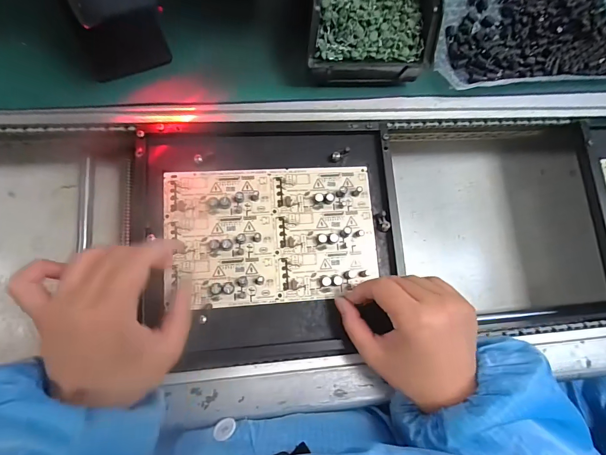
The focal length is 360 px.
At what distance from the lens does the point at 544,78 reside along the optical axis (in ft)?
1.314

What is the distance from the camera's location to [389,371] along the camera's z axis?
29.5 centimetres

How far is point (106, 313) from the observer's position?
239 mm

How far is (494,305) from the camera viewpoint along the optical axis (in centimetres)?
48.1

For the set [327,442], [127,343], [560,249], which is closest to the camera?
[127,343]

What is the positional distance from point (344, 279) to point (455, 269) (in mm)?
217

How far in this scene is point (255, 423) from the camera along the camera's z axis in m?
0.301

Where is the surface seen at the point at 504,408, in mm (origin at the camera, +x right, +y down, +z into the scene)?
(139, 125, 245)

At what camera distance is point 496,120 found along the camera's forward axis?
41.7cm

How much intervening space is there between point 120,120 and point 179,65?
0.085m

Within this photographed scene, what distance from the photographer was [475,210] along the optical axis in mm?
512

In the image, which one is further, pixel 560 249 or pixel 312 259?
pixel 560 249

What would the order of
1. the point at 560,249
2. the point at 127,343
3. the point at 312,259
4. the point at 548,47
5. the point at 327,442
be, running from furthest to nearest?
the point at 560,249, the point at 548,47, the point at 312,259, the point at 327,442, the point at 127,343

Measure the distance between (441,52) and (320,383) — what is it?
379 millimetres

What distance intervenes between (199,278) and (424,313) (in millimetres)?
204

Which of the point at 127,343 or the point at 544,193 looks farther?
the point at 544,193

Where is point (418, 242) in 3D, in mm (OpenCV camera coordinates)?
(159, 21, 489)

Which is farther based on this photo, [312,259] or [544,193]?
[544,193]

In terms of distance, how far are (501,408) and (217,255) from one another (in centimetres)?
26.1

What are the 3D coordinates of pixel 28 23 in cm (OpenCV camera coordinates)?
(-27.7, -20.5, 35.9)

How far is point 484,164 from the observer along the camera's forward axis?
20.34 inches

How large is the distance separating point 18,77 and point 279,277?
0.321 m

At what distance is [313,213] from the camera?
0.366 m
